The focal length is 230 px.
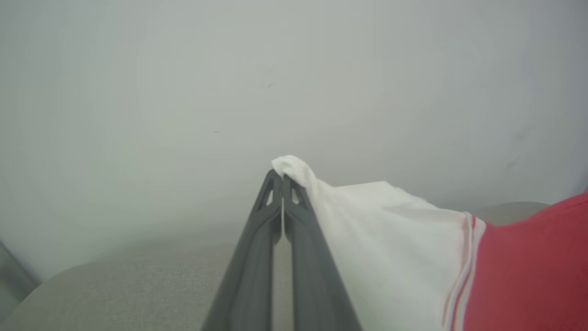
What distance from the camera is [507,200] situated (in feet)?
2.245

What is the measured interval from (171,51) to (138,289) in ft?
1.274

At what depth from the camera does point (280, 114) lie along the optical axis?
47.4 cm

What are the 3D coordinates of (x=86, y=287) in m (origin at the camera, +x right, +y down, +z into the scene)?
(-0.298, 0.187, 0.309)

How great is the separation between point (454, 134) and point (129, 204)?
2.642ft

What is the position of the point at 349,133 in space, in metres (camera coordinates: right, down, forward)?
(0.129, -0.056, 0.513)

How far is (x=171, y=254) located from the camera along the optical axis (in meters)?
0.368

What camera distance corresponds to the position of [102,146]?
45.3cm

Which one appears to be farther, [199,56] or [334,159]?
[334,159]

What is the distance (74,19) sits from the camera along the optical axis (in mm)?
357

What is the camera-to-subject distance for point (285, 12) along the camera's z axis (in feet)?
1.314

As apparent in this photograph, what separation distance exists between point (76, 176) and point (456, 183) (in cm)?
94.6

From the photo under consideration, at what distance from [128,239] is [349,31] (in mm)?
705

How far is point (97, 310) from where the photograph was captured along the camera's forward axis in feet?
0.911

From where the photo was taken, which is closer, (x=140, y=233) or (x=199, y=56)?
(x=199, y=56)

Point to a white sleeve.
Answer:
(367, 230)

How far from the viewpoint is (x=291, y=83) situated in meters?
0.452

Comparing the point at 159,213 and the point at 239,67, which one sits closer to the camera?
the point at 239,67
